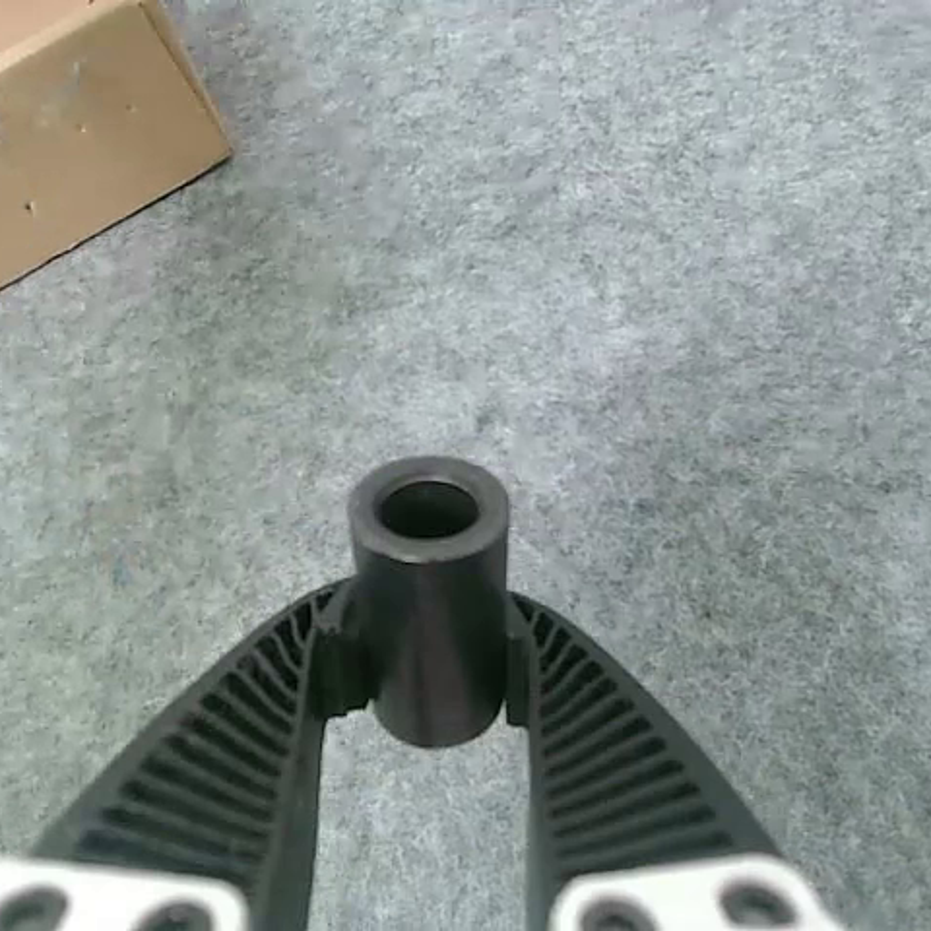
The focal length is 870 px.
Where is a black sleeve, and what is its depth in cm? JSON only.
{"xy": [431, 592], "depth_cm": 9.9}
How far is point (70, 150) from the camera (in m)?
0.28
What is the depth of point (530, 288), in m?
0.27
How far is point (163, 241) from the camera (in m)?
0.31
